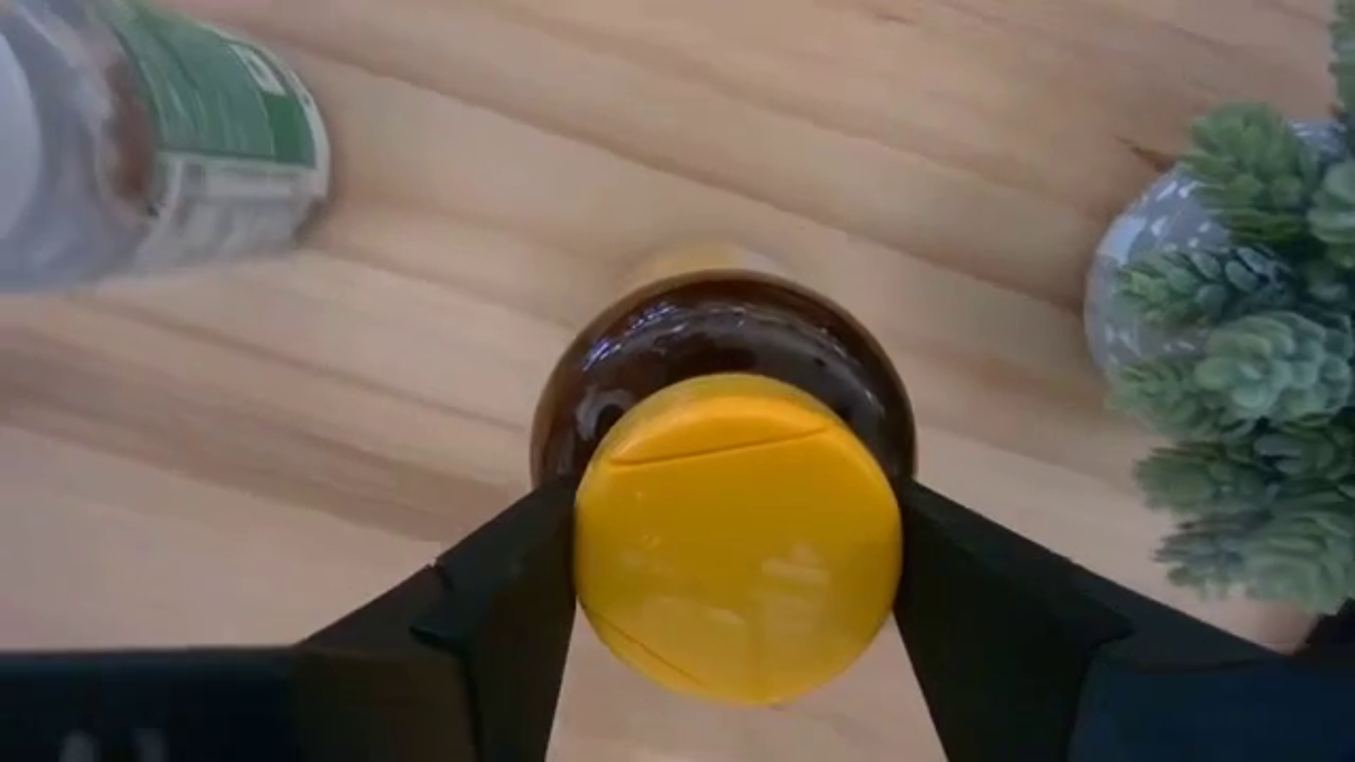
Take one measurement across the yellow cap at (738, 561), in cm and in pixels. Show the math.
True size ≈ 4.7 cm
Opposite edges: (738, 375), (738, 703)
Size in the image = 703 − 375 = 328 px
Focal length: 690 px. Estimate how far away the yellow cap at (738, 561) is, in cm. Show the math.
Depth = focal length × true size ÷ size in the image = 690 × 4.7 ÷ 328 = 9.9 cm
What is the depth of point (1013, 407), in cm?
23.6
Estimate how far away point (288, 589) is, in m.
0.247
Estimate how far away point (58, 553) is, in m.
0.242
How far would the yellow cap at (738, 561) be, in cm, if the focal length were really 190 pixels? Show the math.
Depth = focal length × true size ÷ size in the image = 190 × 4.7 ÷ 328 = 2.7 cm
